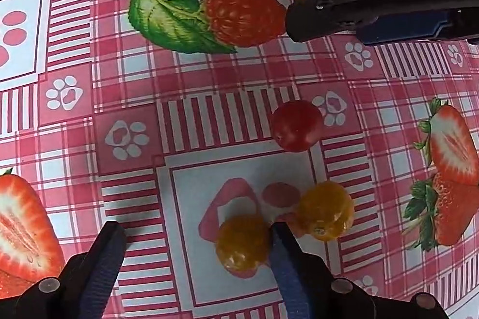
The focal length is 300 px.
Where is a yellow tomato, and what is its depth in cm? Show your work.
Pixel: (241, 243)
Endpoints: (215, 245), (268, 241)
Apparent span = √((268 - 215)² + (245 - 241)²) = 53 px
Actual span ≈ 2.1 cm
Distance from the camera = focal length × actual span / apparent span = 300 × 2.1 / 53 = 11.9 cm
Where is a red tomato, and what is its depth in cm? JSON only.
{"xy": [295, 125], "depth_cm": 11.8}
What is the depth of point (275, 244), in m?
0.11
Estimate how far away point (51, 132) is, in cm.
13.1
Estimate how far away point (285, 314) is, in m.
0.12
